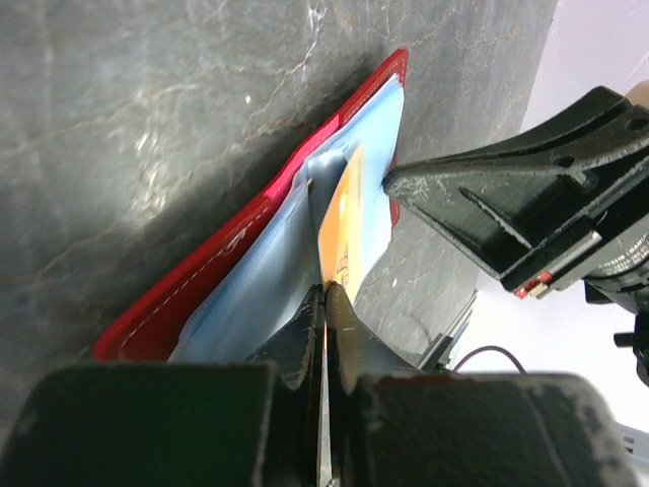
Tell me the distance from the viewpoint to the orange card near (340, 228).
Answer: about 0.143 meters
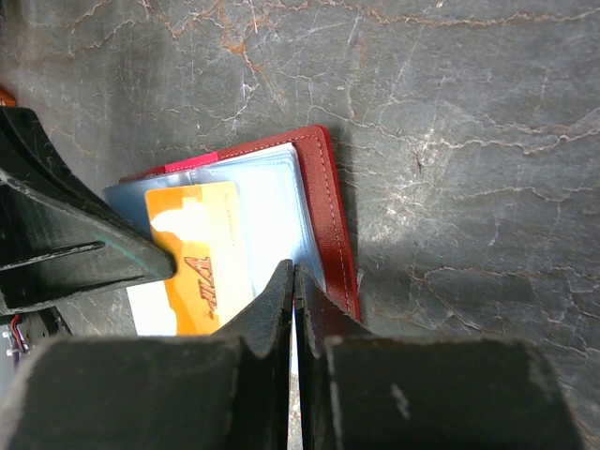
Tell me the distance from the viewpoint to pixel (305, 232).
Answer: about 0.145 meters
